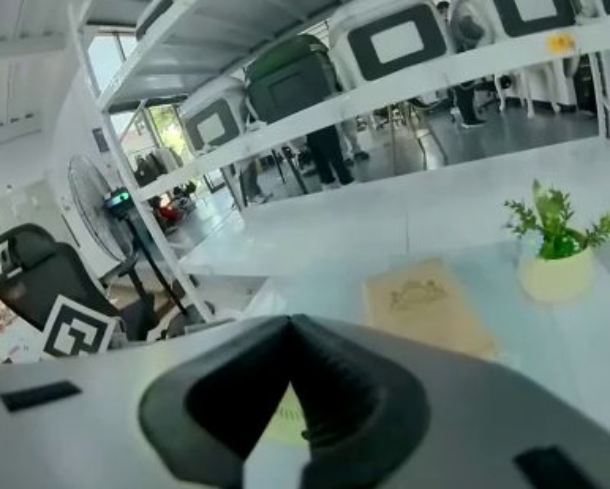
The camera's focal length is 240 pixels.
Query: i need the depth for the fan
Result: 120.5 centimetres.
